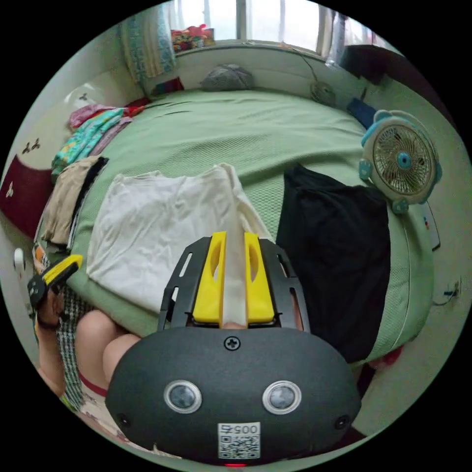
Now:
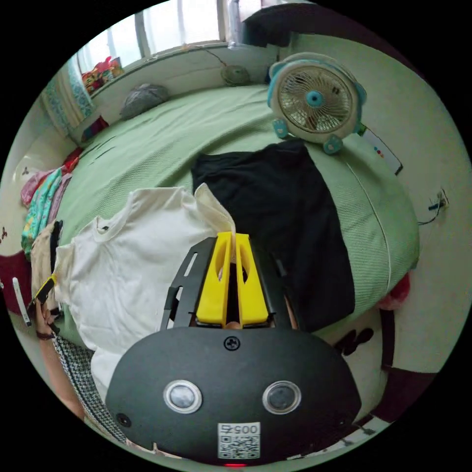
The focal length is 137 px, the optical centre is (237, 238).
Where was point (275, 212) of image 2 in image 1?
[351, 253]
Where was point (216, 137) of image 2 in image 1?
[312, 152]
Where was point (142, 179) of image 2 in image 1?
[223, 157]
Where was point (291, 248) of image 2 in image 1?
[353, 290]
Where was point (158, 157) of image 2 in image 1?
[245, 142]
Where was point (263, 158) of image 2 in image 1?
[353, 196]
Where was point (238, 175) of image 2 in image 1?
[331, 203]
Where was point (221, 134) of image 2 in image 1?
[316, 151]
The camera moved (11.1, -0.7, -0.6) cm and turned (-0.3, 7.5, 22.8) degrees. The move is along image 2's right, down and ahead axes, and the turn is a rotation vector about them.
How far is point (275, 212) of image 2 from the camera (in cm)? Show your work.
In image 1: (351, 253)
Lens distortion: too large to triangulate
Depth ≈ 23.0 cm
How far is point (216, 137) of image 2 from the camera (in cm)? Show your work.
In image 1: (312, 152)
Lens distortion: too large to triangulate
Depth ≈ 30.3 cm
